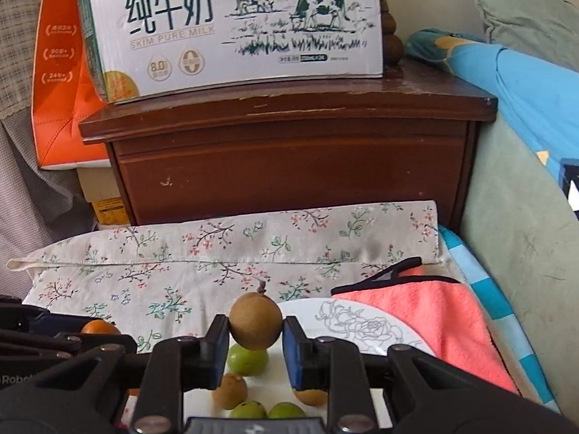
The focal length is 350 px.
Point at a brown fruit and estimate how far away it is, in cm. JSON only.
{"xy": [254, 316], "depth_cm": 13.3}
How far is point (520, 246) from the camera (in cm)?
27.7
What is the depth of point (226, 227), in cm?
39.3
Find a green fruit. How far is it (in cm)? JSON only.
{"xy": [252, 410], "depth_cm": 21.2}
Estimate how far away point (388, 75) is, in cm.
37.5
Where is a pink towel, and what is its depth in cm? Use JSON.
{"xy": [440, 308], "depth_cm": 25.7}
